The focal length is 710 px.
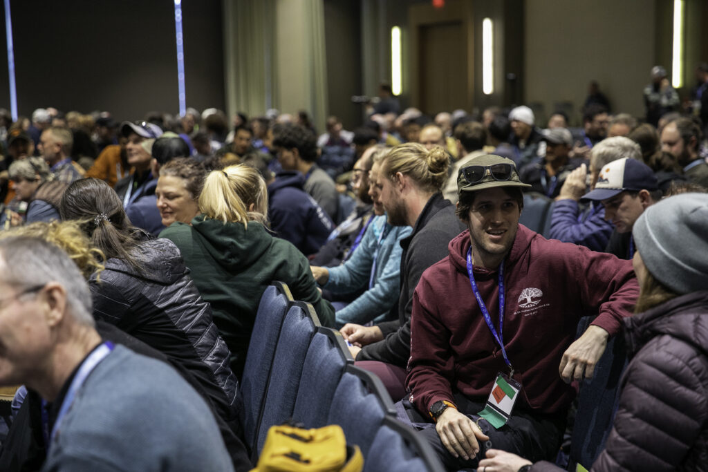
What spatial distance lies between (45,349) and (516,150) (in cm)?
661

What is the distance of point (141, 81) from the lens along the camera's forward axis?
56.3ft

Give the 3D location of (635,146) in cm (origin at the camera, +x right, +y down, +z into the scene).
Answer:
(152, -48, 382)

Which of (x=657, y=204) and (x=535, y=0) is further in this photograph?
(x=535, y=0)

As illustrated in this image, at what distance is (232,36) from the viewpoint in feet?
57.0

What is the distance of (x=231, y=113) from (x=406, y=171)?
603 inches

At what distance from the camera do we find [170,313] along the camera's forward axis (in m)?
2.34

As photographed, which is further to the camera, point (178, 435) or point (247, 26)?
point (247, 26)

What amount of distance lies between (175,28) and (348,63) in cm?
431

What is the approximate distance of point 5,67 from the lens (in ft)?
51.4

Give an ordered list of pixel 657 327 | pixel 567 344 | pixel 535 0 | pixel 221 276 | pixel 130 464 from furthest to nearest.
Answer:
pixel 535 0
pixel 221 276
pixel 567 344
pixel 657 327
pixel 130 464

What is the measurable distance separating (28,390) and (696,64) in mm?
13105

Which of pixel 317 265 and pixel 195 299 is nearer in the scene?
pixel 195 299

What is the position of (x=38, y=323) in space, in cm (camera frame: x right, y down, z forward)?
(-59, 16, 132)

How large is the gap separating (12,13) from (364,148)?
11.8 meters

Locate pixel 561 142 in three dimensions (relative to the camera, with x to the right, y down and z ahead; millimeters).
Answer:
(1562, -707, 5309)

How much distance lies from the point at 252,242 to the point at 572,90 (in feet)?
41.5

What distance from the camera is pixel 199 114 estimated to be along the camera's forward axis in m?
17.8

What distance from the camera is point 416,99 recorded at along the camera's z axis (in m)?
16.3

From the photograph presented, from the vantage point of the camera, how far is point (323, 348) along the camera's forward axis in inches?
79.4

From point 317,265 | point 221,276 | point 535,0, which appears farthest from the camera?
point 535,0

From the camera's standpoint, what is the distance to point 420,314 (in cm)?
238

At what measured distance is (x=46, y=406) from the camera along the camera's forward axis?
1616mm
